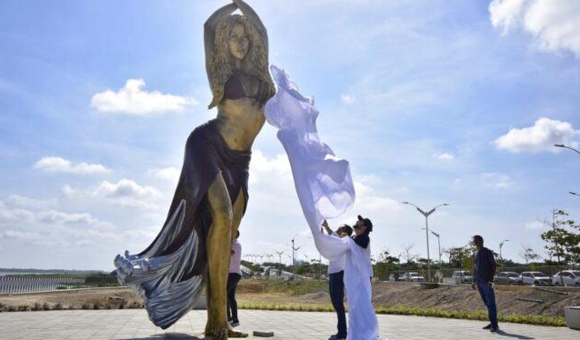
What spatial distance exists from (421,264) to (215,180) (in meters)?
67.8

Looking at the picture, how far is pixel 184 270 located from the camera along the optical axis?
7495 mm

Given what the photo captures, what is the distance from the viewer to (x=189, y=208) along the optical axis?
725cm

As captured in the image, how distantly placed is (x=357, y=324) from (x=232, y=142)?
10.2 feet

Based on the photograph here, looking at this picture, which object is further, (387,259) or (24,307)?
(387,259)

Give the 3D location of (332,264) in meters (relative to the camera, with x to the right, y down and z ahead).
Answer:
(0.61, 1.36, 7.39)

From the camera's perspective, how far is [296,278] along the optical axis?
51702 millimetres

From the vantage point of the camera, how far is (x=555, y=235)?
32180mm

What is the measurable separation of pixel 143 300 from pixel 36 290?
64.9 feet

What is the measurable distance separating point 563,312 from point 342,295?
10858 mm

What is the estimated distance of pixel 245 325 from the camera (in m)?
9.12

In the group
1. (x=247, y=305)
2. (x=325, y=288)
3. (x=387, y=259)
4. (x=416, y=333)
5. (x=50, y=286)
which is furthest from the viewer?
(x=387, y=259)

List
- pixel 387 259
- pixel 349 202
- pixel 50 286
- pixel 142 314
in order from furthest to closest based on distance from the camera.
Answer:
pixel 387 259 > pixel 50 286 > pixel 142 314 > pixel 349 202

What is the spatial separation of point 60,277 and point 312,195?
2569cm

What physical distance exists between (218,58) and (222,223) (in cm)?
252

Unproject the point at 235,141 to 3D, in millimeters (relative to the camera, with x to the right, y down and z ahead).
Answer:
(-802, -425, 7547)

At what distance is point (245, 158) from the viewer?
25.2ft

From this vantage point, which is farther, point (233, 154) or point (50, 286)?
point (50, 286)

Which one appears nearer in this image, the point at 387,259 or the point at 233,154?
the point at 233,154

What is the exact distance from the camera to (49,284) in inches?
1009

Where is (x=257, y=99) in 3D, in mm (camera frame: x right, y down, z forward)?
(-487, -1062, 7684)

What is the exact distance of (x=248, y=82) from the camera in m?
7.69

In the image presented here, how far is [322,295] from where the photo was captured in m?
32.0
